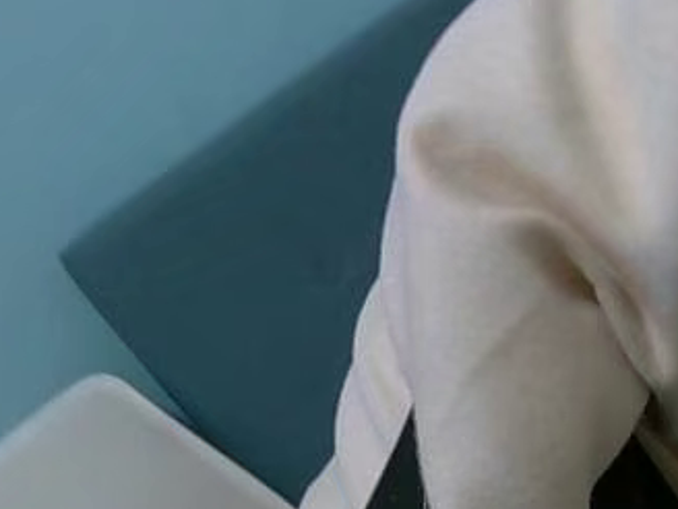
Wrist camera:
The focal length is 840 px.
> What is the depth value of the white chair shell at <104, 499>? In cm, please. Just the number.
89.2
> Tell me the distance from the camera to the spot at pixel <149, 282>. In cm, please. Just the number.
90.8
> Depth-wise, which is further back, the spot at pixel <453, 263> or the spot at pixel <145, 408>?
spot at pixel <145, 408>
> Find the distance between the spot at pixel <81, 311> and the camera. In cm, please. Just the number.
95.4
> 3 cm: is the spot at pixel <530, 493> farther than that from the camera? Return a boolean.
true
> Say how far the white chair shell at <104, 499> is from the spot at pixel <145, 408>. In cm, please. Just the number.
9.9
